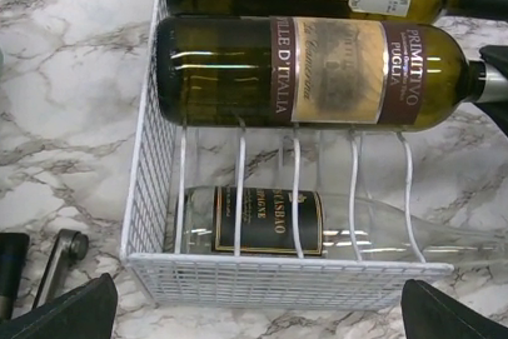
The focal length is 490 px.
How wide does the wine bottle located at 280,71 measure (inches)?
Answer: 2.7 in
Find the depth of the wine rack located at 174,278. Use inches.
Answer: 12.6 in
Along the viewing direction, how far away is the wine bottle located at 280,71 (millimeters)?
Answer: 304 mm
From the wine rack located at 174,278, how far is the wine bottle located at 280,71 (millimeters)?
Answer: 148 mm
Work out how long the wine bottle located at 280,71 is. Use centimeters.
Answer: 23.8 cm
